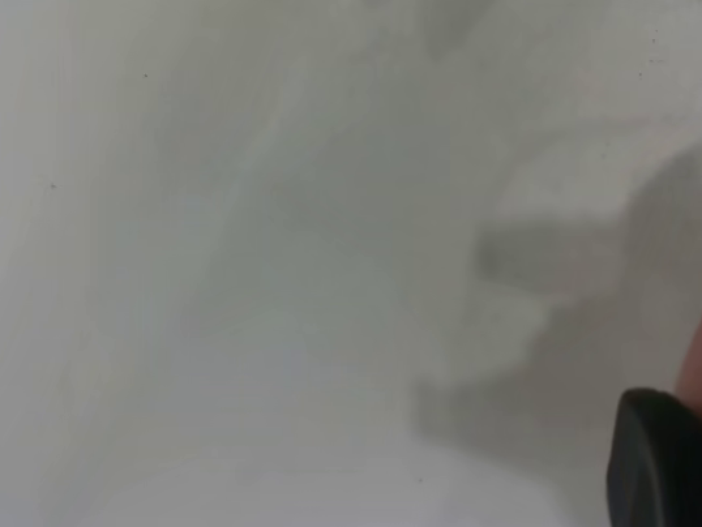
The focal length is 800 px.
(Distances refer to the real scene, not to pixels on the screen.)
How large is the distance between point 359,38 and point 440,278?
0.11 m

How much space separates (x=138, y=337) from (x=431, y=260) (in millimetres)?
143

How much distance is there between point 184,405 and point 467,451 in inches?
5.20

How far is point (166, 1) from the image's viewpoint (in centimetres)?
37.4

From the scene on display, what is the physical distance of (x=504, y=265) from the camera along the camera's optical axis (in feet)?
1.11

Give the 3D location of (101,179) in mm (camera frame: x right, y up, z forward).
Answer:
(-118, 40, 384)

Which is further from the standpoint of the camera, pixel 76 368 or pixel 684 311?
pixel 76 368

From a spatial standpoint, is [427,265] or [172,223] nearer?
[427,265]

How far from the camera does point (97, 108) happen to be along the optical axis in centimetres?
38.4

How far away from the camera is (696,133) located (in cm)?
31.9

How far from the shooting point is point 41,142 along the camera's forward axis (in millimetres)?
391

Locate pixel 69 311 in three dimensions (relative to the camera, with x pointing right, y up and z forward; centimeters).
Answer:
(-13.4, -2.3, 38.8)

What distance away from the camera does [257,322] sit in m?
0.36

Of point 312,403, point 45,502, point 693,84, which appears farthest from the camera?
point 45,502

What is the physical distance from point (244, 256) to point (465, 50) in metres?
0.13

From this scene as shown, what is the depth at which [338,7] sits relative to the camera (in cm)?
35.5

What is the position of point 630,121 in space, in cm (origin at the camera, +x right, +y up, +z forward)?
(11.4, 5.8, 32.5)

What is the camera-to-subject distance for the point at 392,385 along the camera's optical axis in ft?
1.15

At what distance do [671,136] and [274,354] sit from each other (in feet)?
0.63

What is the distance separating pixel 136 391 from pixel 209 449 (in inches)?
1.75

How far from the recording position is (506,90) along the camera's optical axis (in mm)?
337

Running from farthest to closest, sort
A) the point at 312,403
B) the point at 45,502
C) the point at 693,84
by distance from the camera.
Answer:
the point at 45,502 > the point at 312,403 > the point at 693,84
